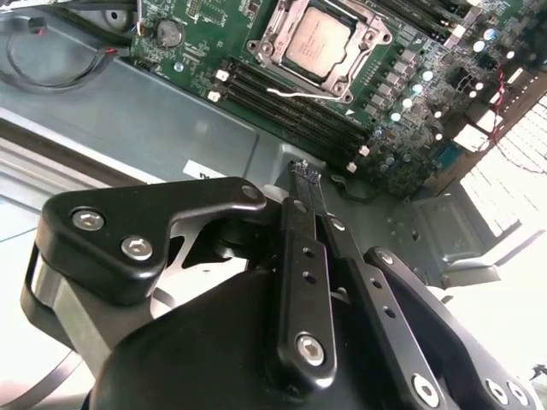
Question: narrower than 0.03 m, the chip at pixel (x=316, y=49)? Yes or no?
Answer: no

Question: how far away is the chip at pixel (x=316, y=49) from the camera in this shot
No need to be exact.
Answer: I'd say 27 cm.

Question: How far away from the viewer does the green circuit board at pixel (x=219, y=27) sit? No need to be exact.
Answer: Somewhere near 28 cm.

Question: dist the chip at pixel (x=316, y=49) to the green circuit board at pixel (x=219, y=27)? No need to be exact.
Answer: 8 cm or so.

